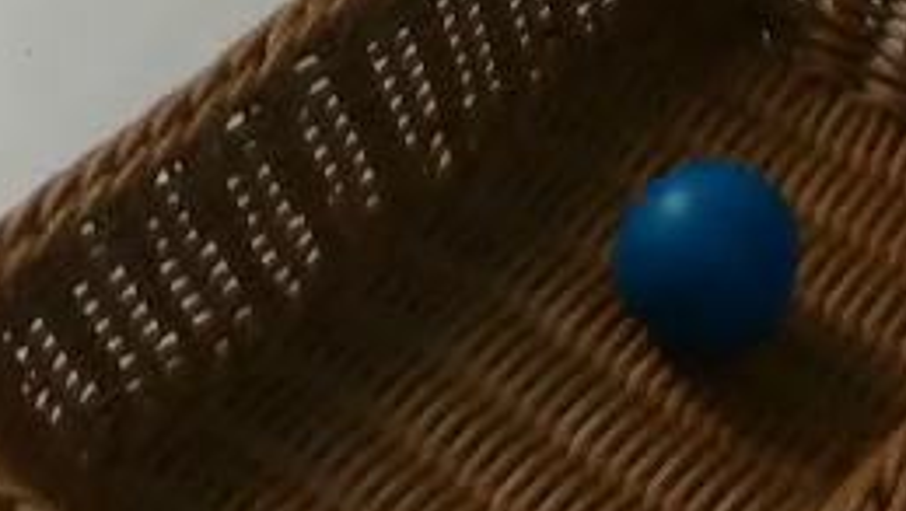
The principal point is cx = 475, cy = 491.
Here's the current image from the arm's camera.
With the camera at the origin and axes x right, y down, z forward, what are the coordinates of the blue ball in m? [0.053, -0.058, 0.489]
